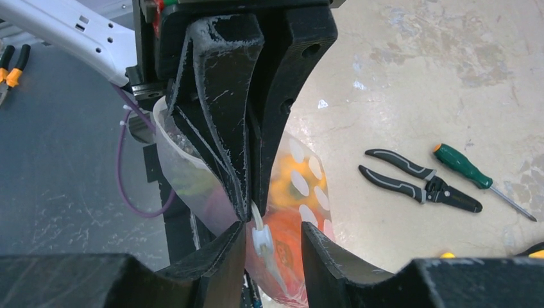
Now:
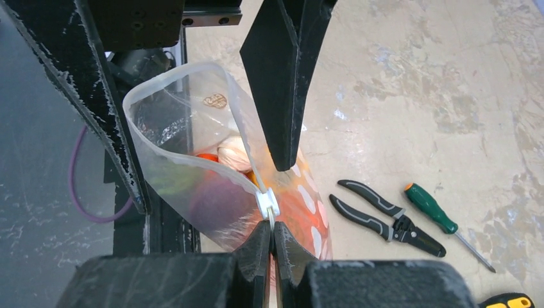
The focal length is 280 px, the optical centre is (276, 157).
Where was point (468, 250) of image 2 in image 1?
[506, 203]
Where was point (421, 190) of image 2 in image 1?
[451, 150]
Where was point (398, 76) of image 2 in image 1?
[414, 36]
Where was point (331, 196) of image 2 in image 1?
[360, 166]
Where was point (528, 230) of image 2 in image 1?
out of view
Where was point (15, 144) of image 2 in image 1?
[67, 158]
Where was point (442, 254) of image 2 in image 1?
[479, 209]
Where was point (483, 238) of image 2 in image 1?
[521, 189]
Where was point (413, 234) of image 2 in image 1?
[447, 193]
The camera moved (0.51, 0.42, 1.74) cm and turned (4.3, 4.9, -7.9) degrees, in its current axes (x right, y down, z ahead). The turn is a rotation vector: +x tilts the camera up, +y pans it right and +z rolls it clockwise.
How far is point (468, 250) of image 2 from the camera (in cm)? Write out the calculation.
Match in image 1: (506, 203)
Lens distortion: small
With the camera's turn undone = (506, 203) rotated by (-4.3, -4.9, 7.9) degrees = (463, 250)
Disparity in x = 463 - 468 = -5 px, too small to triangulate
Depth by eye ≈ 39.4 cm
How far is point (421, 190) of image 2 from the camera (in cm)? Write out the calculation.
Match in image 1: (451, 150)
Lens distortion: small
With the camera's turn undone = (451, 150) rotated by (-4.3, -4.9, 7.9) degrees = (418, 192)
Disparity in x = 418 - 421 = -3 px, too small to triangulate
Depth by eye ≈ 39.8 cm
